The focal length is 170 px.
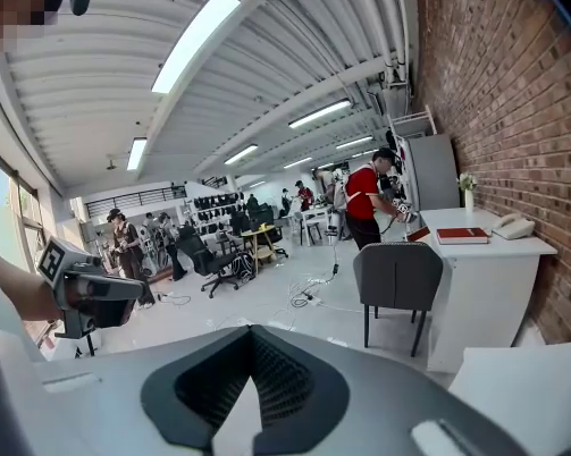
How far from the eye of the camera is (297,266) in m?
2.918

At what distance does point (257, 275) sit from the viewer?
282.3 centimetres

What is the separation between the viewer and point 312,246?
3.832 meters

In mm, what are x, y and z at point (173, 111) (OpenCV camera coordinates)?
(-1658, -1869, 2073)

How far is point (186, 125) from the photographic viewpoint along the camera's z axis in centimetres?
260.6

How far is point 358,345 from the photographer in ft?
3.595

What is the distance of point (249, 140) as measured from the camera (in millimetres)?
4082

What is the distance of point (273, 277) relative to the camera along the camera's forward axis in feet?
8.614

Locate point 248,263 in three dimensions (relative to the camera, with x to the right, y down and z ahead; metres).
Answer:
(-0.629, 0.608, 2.837)

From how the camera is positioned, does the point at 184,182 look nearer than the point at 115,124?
No

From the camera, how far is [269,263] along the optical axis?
3.277 m

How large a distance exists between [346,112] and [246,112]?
2.584 metres

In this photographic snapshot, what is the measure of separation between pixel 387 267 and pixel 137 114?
10.855 feet

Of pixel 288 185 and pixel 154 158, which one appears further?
pixel 288 185

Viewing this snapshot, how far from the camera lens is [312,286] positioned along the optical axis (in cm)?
211.8

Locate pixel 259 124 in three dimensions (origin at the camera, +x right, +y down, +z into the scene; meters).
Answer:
(-0.491, -2.218, 3.382)

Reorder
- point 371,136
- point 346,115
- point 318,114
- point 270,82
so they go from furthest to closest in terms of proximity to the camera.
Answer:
point 371,136 → point 346,115 → point 318,114 → point 270,82

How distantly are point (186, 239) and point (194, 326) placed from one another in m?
1.423

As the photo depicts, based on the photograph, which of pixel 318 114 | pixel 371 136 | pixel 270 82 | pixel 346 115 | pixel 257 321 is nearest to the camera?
pixel 257 321

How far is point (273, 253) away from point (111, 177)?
14.894ft

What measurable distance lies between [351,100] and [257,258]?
328.9cm

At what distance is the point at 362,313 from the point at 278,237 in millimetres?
2227

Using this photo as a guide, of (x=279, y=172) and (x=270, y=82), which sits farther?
(x=279, y=172)
